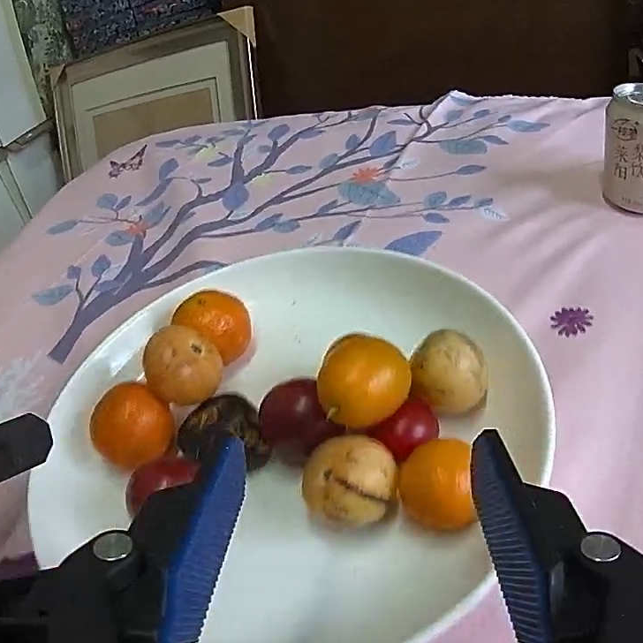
<question>In 'from the camera, the big orange seen at <364, 382> is on the ___ of the drink can seen at <642, 150>', which option is incorrect, left or right?</question>
<answer>right</answer>
<question>If the tan fruit seen at <183, 364> gets towed away from the middle of the image, which side goes last, left or right?</question>
<answer>right</answer>
<question>If the big orange seen at <364, 382> had been mistakenly moved to exactly where the drink can seen at <642, 150> is, which way would it need to go back in the image, left or right?</question>
<answer>left</answer>
<question>If the photo were rotated 90 degrees clockwise, which would be further left: the drink can seen at <642, 150> or the tan fruit seen at <183, 364>?</question>
<answer>the tan fruit</answer>
